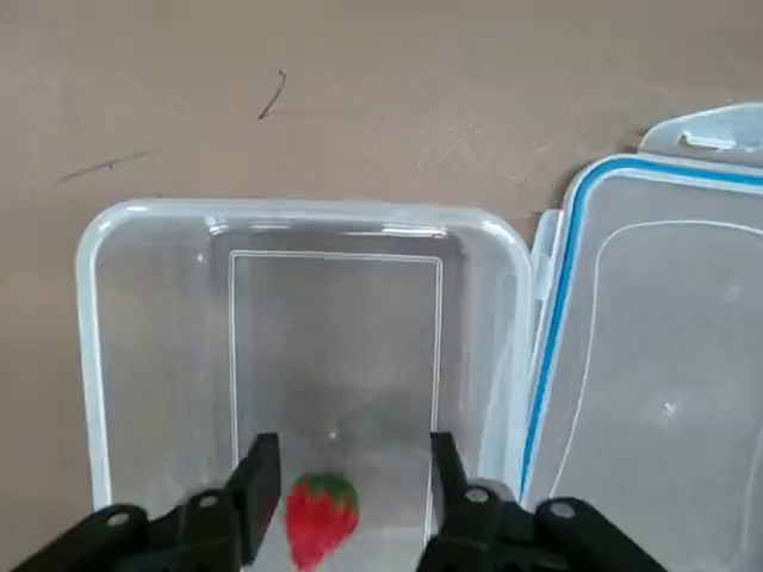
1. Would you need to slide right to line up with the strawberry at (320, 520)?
No.
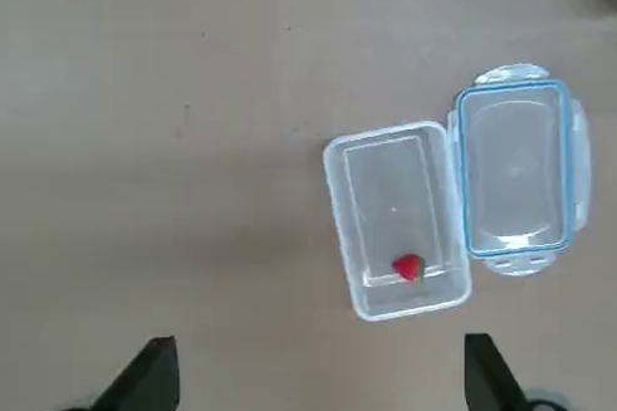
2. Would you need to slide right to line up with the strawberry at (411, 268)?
Yes.
